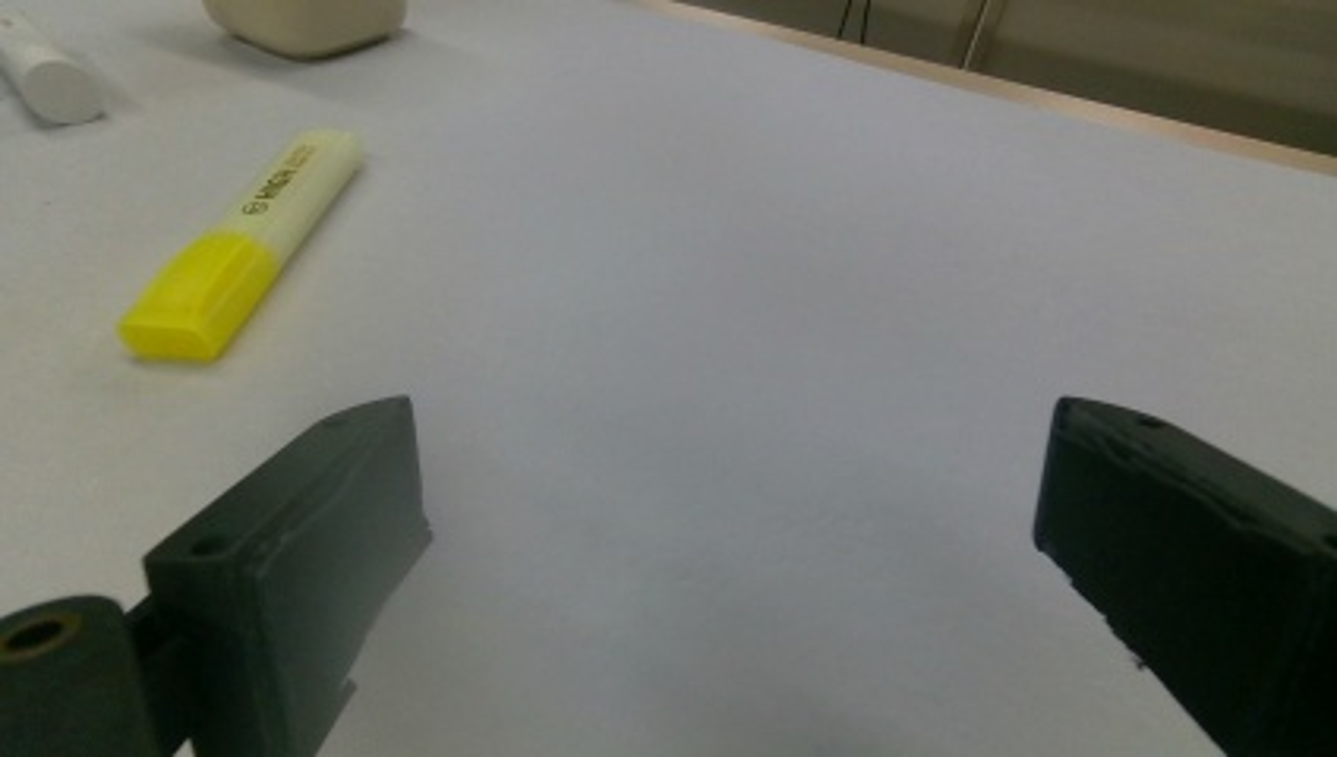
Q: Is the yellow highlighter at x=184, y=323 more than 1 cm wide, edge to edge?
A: yes
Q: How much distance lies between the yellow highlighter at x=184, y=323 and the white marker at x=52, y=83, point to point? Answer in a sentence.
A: The white marker at x=52, y=83 lies at a distance from the yellow highlighter at x=184, y=323 of about 17.8 cm.
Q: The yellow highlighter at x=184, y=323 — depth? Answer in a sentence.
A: The yellow highlighter at x=184, y=323 lies at roughly 17.5 cm from the camera.
